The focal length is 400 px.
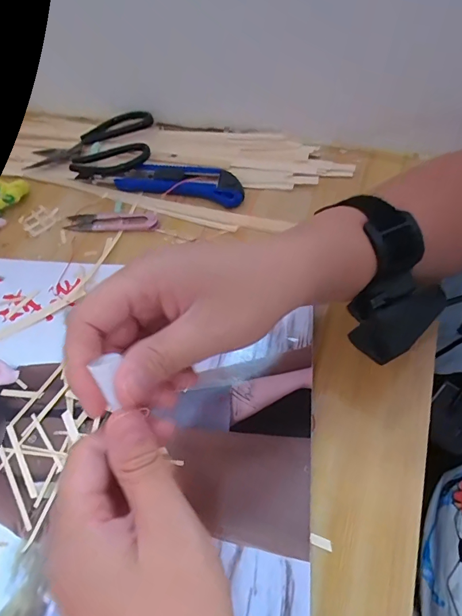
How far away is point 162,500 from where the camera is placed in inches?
6.55

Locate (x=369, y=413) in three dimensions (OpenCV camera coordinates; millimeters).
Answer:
(106, 81, 307)

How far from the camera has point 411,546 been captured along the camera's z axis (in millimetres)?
273

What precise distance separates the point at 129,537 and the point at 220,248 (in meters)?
0.14

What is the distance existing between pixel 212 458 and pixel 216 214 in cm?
23.4

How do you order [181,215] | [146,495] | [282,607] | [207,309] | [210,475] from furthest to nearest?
[181,215]
[210,475]
[282,607]
[207,309]
[146,495]

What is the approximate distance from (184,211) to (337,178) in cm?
16.4

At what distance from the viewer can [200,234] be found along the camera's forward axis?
391 millimetres

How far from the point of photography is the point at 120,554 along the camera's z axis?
5.95 inches

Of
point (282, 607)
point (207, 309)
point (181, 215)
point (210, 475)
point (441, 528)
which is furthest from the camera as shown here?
point (181, 215)

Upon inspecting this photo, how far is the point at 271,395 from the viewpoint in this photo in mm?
299

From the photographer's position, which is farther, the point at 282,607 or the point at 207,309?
the point at 282,607

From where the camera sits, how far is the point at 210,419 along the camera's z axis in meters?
0.29

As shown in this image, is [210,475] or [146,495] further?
[210,475]

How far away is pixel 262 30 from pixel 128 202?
0.20 meters

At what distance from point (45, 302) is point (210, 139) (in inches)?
9.80

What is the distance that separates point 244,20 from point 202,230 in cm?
18.8

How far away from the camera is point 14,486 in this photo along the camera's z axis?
281 millimetres

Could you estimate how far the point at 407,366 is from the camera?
1.000ft

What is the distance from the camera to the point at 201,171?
418mm

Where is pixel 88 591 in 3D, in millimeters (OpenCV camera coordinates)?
(-52, 103, 146)

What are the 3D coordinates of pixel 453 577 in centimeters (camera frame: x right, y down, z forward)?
(15.4, 18.7, 27.8)

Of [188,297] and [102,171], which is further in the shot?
[102,171]
